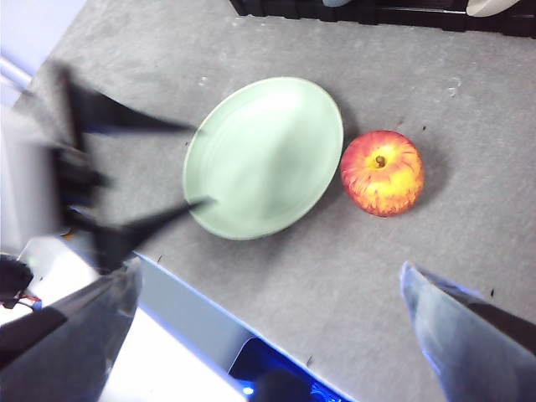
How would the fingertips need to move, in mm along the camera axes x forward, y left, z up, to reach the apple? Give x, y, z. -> 177, -89, 51
